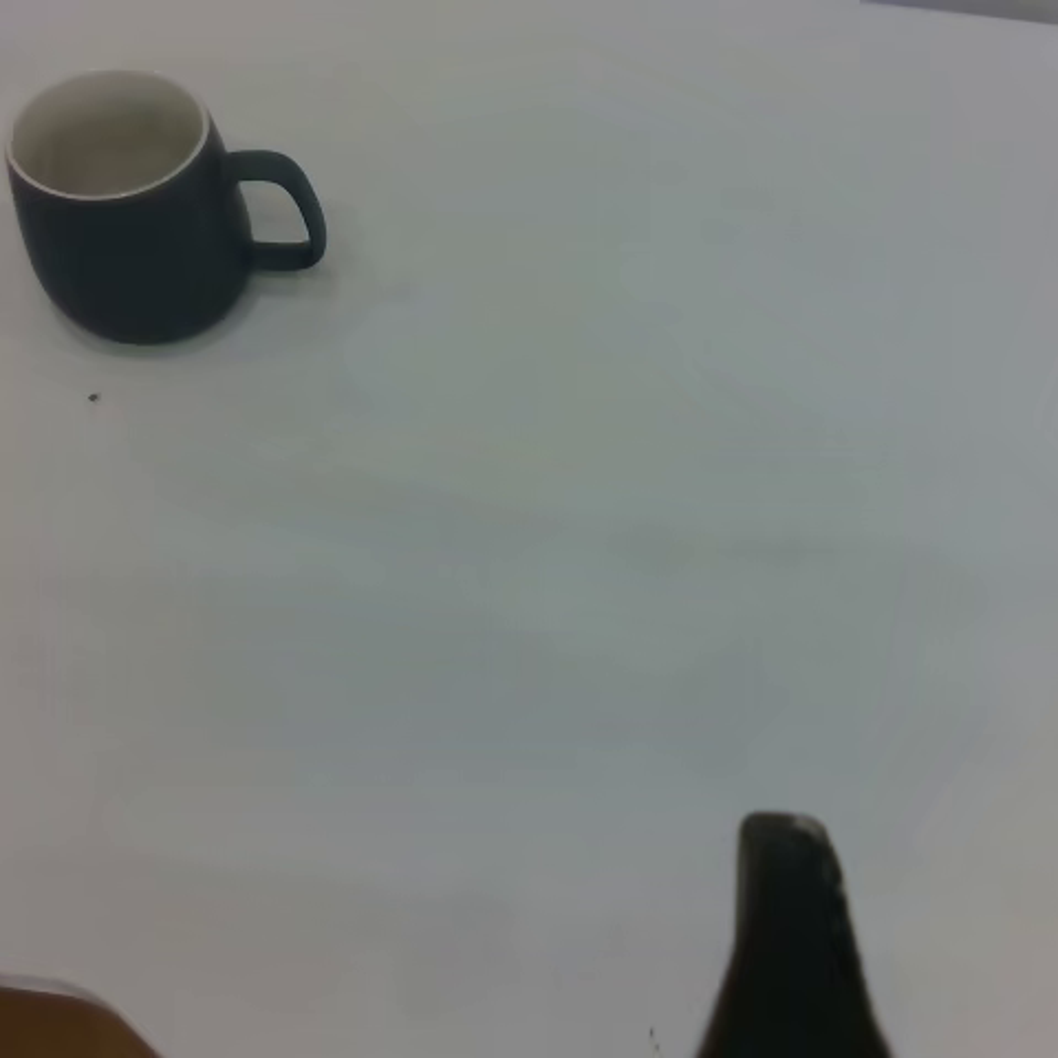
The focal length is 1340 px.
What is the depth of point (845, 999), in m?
0.095
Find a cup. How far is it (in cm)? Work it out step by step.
Position in the image: (139, 208)
Opposite edges: (96, 74), (219, 321)
Apparent size = sqrt((219 - 96)^2 + (321 - 74)^2) = 276 px
Actual size: about 11.2 cm
Depth = focal length * actual size / apparent size = 1340 * 11.2 / 276 = 54.4 cm
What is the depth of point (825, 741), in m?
0.517
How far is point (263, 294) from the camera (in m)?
0.626
